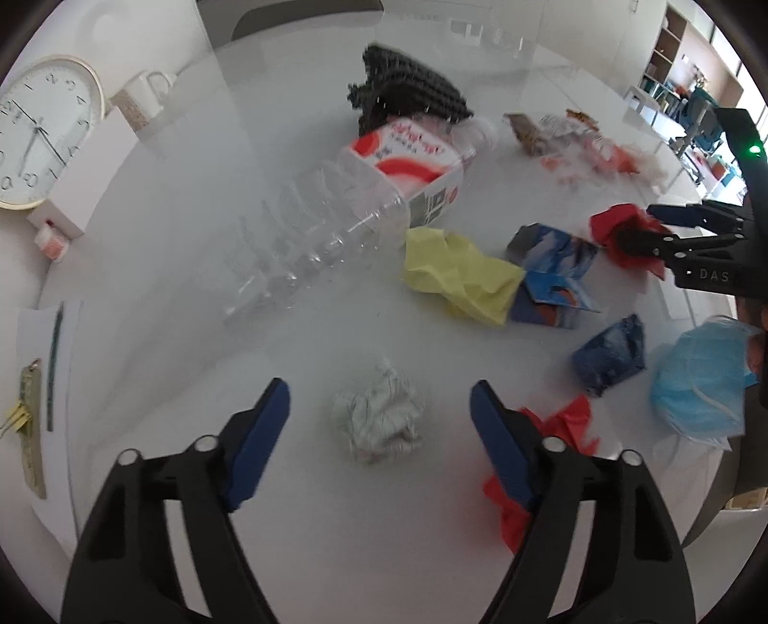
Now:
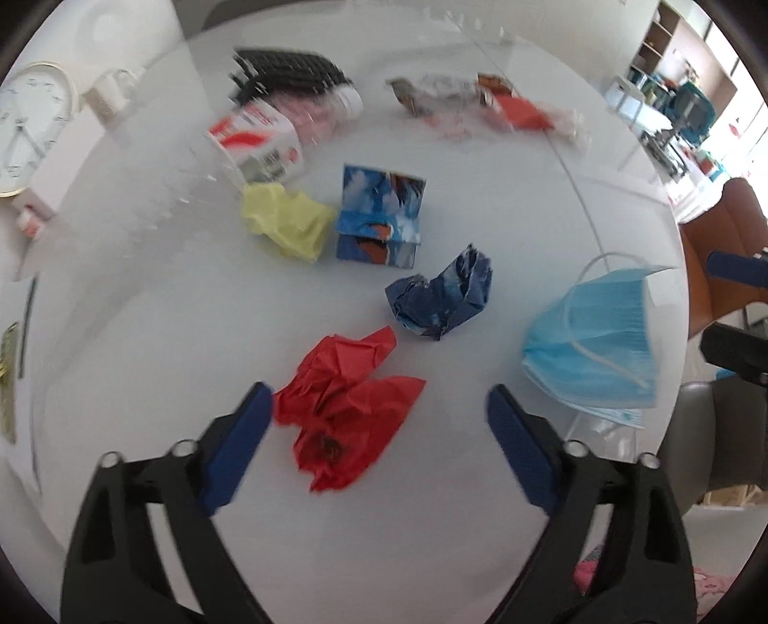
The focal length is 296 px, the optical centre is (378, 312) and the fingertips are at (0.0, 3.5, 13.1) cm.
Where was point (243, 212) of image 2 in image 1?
[408, 263]
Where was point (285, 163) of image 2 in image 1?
[444, 204]
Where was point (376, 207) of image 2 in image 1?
[552, 267]
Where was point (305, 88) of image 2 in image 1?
[440, 112]
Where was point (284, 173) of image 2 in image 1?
[438, 214]
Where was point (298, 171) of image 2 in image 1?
[445, 212]
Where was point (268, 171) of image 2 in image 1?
[429, 212]
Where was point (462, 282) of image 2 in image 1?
[630, 346]
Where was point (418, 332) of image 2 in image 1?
[592, 394]
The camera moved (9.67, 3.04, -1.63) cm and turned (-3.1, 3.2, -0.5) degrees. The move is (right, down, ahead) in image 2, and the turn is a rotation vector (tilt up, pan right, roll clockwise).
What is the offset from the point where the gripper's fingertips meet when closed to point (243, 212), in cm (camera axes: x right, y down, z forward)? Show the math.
Same point in image 1: (408, 263)
Lens distortion: too large to triangulate
Depth ≈ 17.3 cm
Right of the camera ≈ -8.9 cm
Down from the camera ≈ -6.6 cm
From the fingertips = (right, down, depth) - fingertips = (-8.9, -6.6, 17.3) - (0.0, 3.5, 13.1) = (-8.9, -10.1, 4.2) cm
Between the fingers? no
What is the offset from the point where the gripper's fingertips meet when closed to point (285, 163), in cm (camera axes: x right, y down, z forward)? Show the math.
Same point in image 1: (444, 204)
Lens distortion: too large to triangulate
Depth ≈ 18.3 cm
Right of the camera ≈ -6.5 cm
Down from the camera ≈ -10.5 cm
From the fingertips = (right, down, depth) - fingertips = (-6.5, -10.5, 18.3) - (0.0, 3.5, 13.1) = (-6.5, -14.0, 5.2) cm
Between the fingers? no
